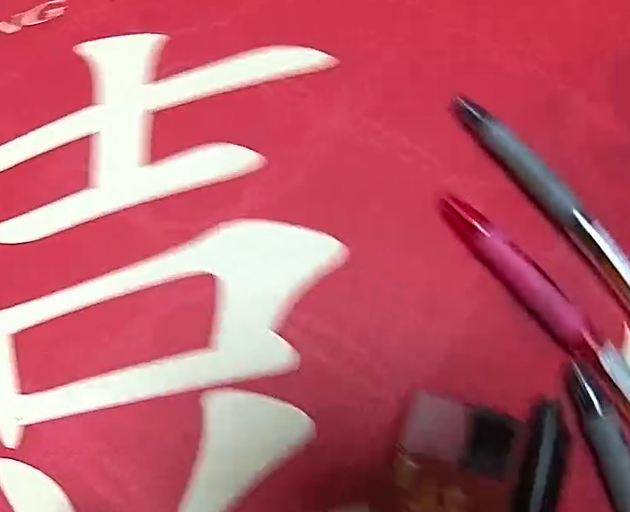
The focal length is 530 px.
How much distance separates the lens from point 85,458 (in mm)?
153

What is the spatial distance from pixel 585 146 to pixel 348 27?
0.120m

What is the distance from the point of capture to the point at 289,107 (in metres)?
0.218

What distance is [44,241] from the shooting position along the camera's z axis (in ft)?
0.632

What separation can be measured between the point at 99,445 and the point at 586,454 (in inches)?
6.42

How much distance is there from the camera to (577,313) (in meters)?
0.161

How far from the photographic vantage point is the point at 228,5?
0.826 ft

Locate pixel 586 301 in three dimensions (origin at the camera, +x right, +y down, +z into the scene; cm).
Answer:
(9.9, 1.2, 17.4)

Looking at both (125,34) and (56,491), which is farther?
(125,34)

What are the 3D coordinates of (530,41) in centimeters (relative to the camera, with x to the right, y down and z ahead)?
(10.9, -11.2, 23.5)

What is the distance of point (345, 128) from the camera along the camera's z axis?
8.36 inches

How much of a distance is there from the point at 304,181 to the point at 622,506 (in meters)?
0.160

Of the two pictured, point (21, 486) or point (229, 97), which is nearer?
point (21, 486)

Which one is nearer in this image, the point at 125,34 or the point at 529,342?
the point at 529,342

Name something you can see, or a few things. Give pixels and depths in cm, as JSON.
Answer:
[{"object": "big white character", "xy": [123, 318], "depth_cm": 17.6}]

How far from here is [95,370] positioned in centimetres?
16.7

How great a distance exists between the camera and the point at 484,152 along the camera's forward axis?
0.667ft

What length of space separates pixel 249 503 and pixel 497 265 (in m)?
0.113
